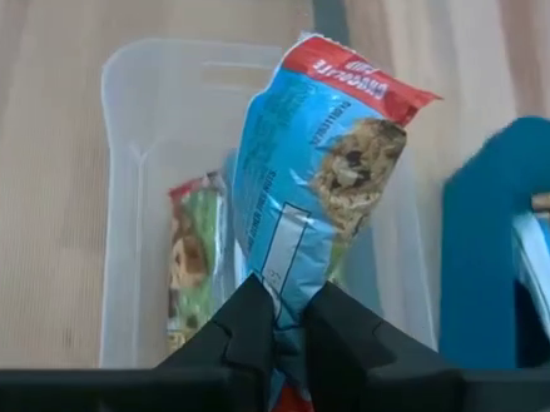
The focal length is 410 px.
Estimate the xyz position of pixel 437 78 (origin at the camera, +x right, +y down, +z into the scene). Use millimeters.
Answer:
(122, -96, 320)

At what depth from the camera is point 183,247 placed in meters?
0.210

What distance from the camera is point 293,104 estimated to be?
0.273 ft

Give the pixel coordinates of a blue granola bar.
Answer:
[323,164]

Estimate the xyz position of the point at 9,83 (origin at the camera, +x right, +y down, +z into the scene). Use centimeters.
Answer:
(-16.9, -7.8, 24.7)

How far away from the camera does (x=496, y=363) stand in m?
0.221

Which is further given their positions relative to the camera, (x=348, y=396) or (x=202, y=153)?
(x=202, y=153)

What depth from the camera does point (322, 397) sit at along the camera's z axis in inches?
3.10

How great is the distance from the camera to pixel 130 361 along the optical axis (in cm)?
21.5

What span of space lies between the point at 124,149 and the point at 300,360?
7.88 inches

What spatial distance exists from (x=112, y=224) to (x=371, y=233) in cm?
16.4

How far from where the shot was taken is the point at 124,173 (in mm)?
244

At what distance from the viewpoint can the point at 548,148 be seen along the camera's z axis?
0.253 metres

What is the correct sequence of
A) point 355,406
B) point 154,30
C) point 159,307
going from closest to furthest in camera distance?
point 355,406, point 159,307, point 154,30

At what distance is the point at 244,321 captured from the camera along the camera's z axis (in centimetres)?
7.4

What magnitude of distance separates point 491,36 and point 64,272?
1.185 ft

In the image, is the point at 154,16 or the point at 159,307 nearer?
the point at 159,307

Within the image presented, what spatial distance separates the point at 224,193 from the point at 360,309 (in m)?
0.151
